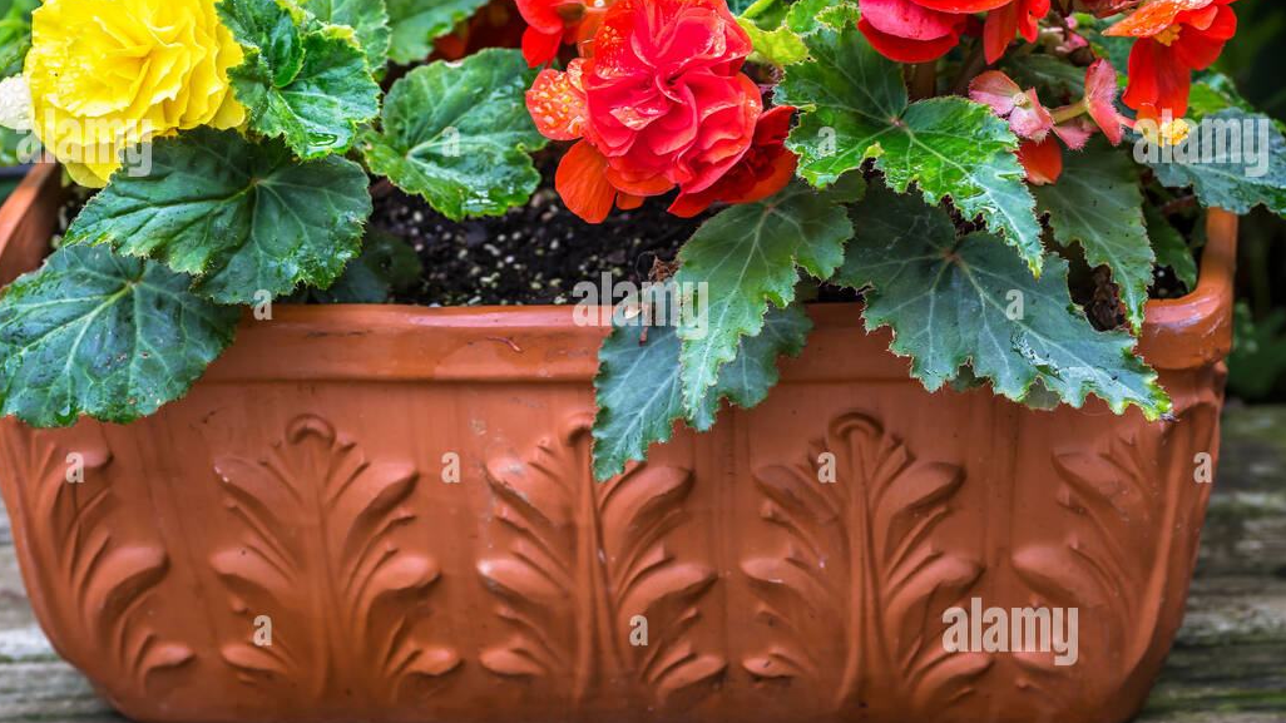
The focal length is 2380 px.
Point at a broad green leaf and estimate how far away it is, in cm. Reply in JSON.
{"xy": [983, 308], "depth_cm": 85.9}
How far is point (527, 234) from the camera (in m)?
1.035
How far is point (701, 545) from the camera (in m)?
0.936
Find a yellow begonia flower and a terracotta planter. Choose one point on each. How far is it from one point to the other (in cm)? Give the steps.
Yellow begonia flower: at (125, 62), depth ≈ 87.6 cm
Terracotta planter: at (560, 568), depth ≈ 94.0 cm
Difference across the image ≈ 24.9 cm
Depth difference = 94.0 - 87.6 = 6.4 cm
Total distance = sqrt(difference across the image^2 + depth difference^2) = sqrt(24.9^2 + 6.4^2) = 25.7 cm
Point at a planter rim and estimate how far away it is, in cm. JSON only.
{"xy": [509, 327], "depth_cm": 90.7}
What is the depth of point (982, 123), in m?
0.842
